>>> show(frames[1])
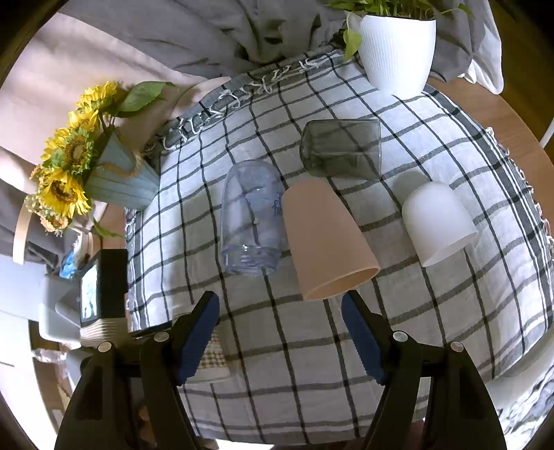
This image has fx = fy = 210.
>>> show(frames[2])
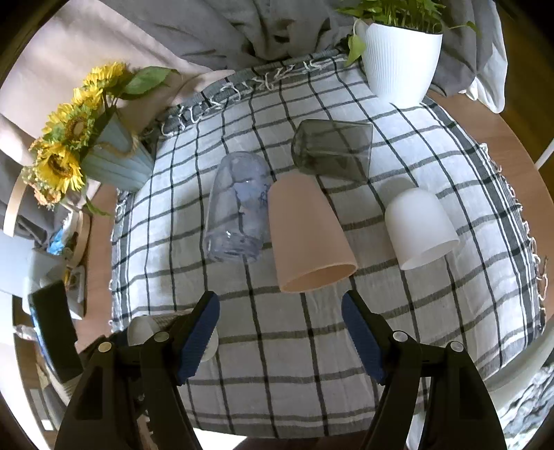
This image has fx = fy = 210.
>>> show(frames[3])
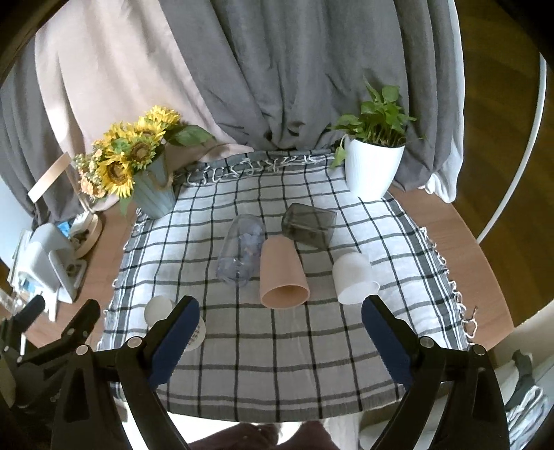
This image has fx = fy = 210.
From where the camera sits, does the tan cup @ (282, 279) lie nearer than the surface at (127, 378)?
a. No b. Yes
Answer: a.
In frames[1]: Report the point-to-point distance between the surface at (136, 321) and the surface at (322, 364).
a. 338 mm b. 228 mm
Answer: a.
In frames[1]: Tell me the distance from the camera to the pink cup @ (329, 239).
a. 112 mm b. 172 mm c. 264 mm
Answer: b.
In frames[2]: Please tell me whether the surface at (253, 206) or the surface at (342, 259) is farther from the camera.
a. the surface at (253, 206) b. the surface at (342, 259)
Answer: a.
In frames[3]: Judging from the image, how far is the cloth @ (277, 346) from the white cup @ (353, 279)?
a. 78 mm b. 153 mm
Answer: b.
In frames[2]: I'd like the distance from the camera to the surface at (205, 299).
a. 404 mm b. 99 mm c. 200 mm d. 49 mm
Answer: b.
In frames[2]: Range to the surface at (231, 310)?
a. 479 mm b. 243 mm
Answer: b.
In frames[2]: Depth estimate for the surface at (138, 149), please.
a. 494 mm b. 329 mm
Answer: b.
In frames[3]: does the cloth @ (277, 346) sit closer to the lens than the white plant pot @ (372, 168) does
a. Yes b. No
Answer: a.
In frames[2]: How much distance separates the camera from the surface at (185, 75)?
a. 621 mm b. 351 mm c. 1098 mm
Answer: b.
